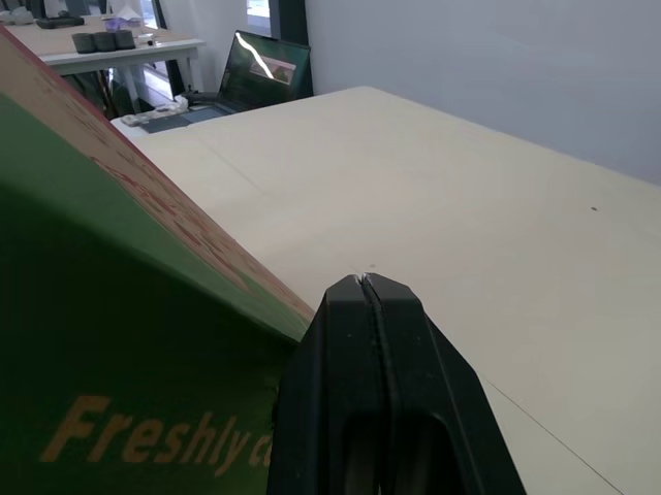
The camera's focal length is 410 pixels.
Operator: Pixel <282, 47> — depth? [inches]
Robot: Maybe 43.2 inches.
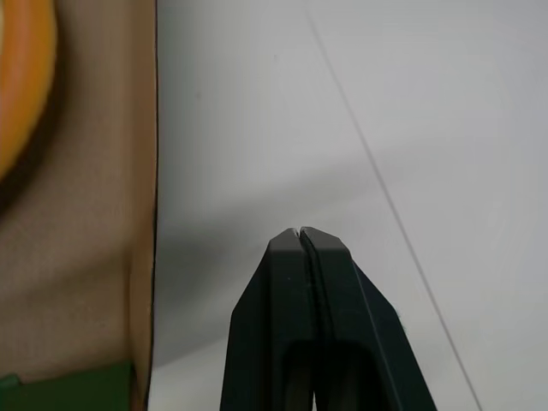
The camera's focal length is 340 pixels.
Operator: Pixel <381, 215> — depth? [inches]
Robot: Maybe 6.7 inches.
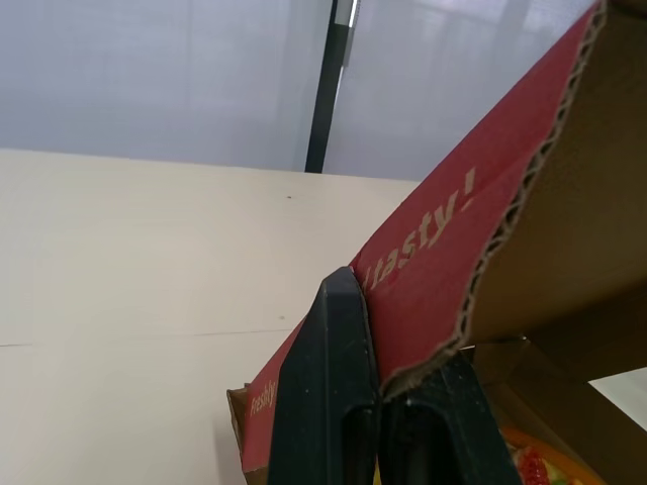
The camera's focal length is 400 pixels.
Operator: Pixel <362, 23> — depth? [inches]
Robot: Maybe 27.6 inches.
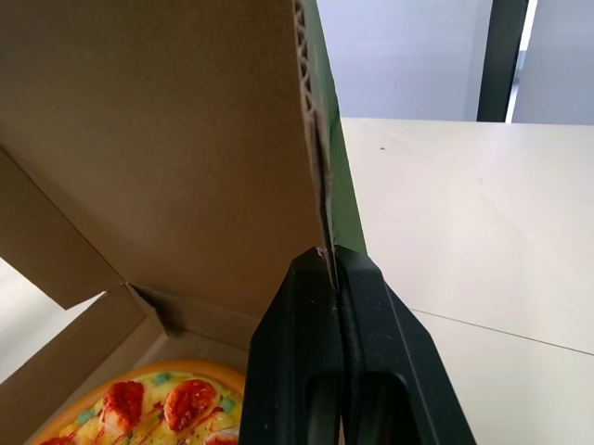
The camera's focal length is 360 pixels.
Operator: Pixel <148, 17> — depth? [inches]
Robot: Maybe 3.7 inches.
